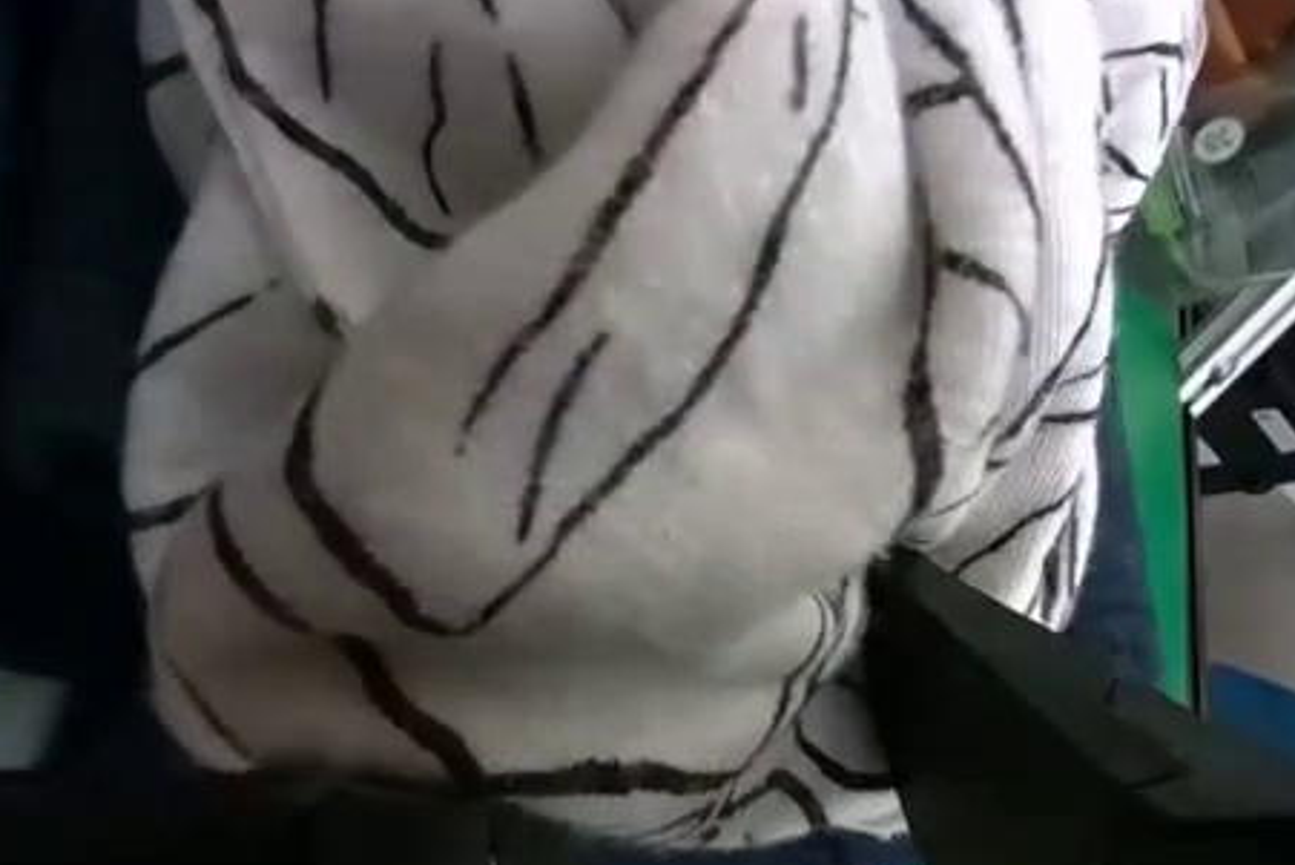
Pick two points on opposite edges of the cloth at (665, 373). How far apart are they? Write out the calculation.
Real size ≈ 8.7 cm
Opposite edges: (136, 373), (1104, 373)
Apparent size = 1104 - 136 = 968 px
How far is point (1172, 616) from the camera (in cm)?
33.5
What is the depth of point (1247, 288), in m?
0.388
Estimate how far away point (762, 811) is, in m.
0.091
